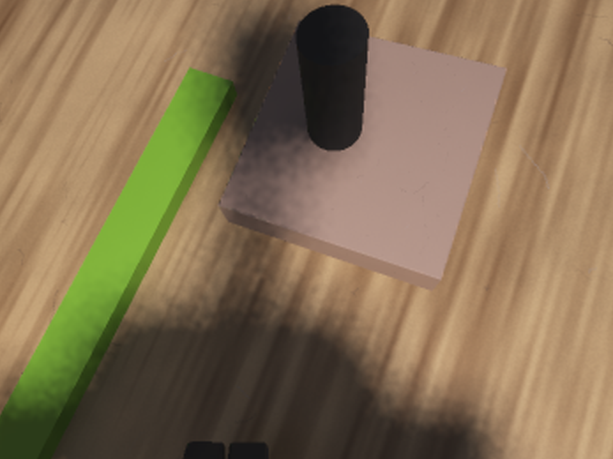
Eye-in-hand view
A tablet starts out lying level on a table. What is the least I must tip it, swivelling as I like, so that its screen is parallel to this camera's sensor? 19 degrees.
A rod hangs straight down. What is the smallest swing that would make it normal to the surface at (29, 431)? 0 degrees.
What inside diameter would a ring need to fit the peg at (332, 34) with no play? 0.7 inches.
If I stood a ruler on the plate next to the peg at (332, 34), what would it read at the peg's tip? 1.7 inches.
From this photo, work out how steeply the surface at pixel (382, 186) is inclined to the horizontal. 0 degrees.
